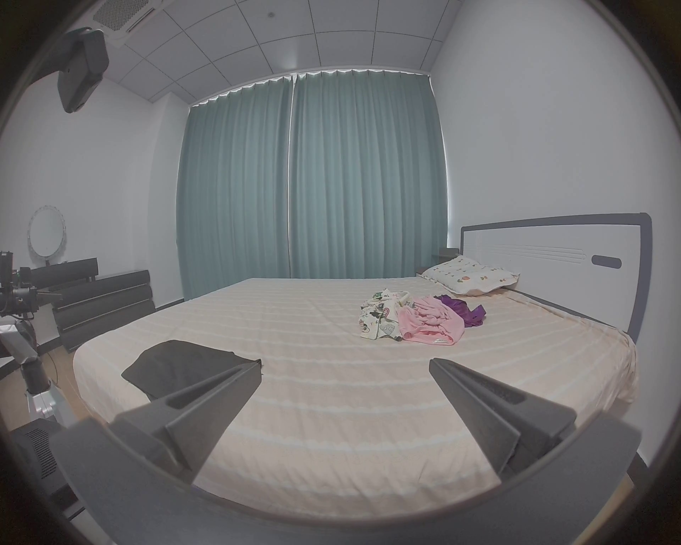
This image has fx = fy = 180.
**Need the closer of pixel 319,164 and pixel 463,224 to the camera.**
Pixel 463,224 is closer to the camera.

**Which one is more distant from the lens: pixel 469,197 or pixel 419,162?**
Pixel 419,162, it's more distant.

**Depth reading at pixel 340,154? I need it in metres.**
About 1.73 m.

